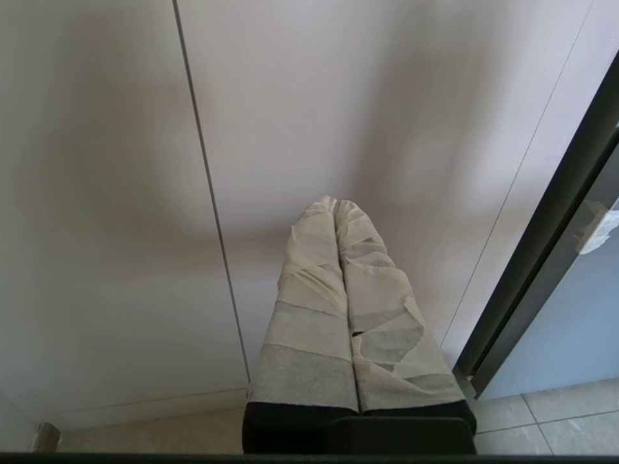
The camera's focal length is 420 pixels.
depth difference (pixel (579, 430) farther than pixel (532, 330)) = 237 millimetres
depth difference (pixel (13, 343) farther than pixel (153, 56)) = 296 millimetres
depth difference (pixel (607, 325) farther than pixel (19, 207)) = 376 millimetres
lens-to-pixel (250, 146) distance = 540 millimetres
